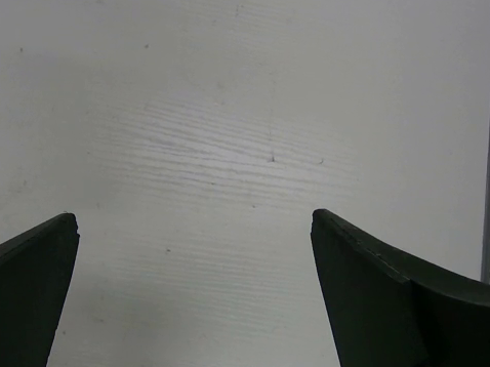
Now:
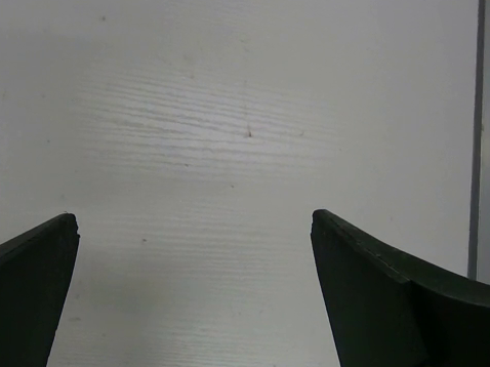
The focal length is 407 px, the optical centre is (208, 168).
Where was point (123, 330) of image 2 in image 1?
[142, 335]
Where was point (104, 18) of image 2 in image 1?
[146, 46]
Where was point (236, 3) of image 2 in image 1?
[267, 39]
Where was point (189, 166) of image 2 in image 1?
[214, 185]
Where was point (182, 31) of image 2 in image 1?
[217, 61]
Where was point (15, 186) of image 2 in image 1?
[55, 191]
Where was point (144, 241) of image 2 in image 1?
[167, 251]
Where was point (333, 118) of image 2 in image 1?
[352, 149]
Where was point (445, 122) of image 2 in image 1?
[460, 160]
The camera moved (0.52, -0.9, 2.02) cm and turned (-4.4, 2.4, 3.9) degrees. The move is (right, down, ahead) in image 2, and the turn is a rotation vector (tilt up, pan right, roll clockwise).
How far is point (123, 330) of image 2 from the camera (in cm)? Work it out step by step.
In image 1: (142, 335)
Lens distortion: small
With the camera's turn undone = (142, 335) rotated by (4.4, -2.4, -3.9) degrees = (137, 305)
Shift in y = 305 - 330 = -25 px
Pixels from centre = 305 - 168 = 137 px
Depth = (focal length × move down - pixels from centre × move ahead) / shift = (407 × (-0.9) - 137 × 2.02) / (-25) = (-366.3 - 276.74) / (-25) = -643.04 / (-25) = 25.7 cm
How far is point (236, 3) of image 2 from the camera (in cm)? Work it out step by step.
In image 1: (267, 39)
Lens distortion: small
With the camera's turn undone = (267, 39) rotated by (4.4, -2.4, -3.9) degrees = (241, 1)
Shift in x = 241 - 236 = 5 px, too small to triangulate
Estimated depth ≈ 28.3 cm
